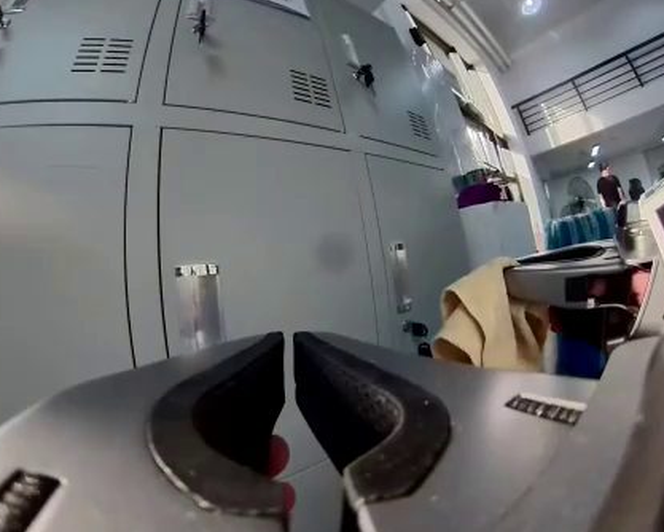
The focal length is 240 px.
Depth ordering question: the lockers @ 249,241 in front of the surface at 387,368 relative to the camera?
Nope.
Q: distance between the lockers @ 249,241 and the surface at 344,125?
240 mm.
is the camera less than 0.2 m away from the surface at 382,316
Nope.
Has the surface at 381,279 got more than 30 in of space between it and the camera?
Nope.
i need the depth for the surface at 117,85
141 mm.
